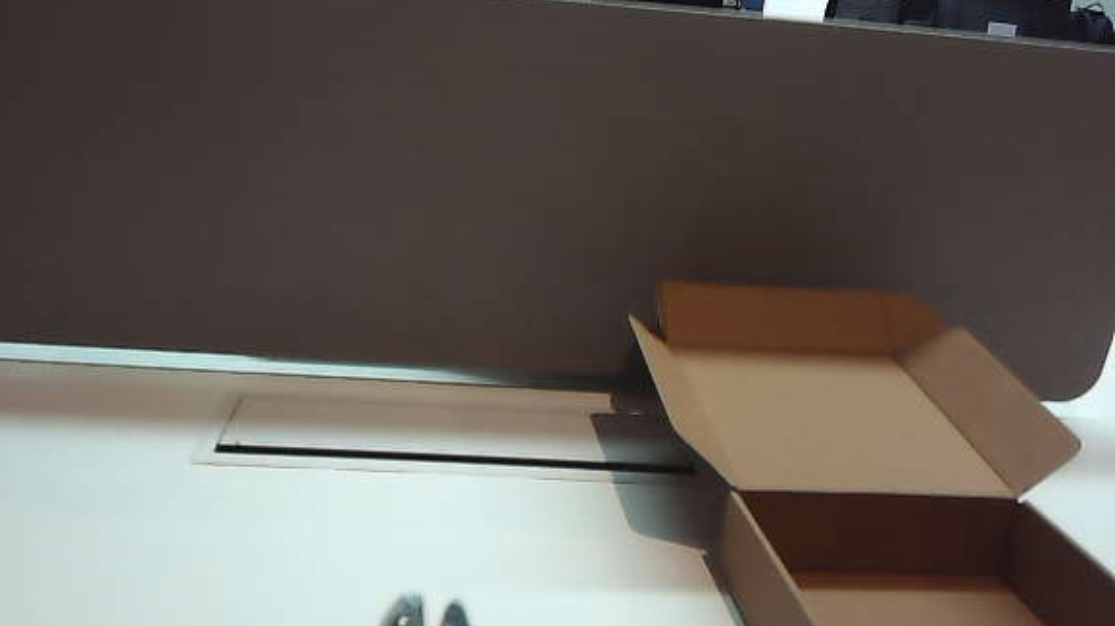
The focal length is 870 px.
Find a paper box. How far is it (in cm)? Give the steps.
Position in the image: (916, 609)
Edges: (719, 571), (1077, 448)
Apparent size = sqrt((1077 - 719)^2 + (571 - 448)^2) = 379 px
Actual size: about 26.3 cm
Distance from the camera = focal length * actual size / apparent size = 870 * 26.3 / 379 = 60.4 cm
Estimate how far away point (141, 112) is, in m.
0.68
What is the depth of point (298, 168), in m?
0.71
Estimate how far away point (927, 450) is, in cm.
63.5
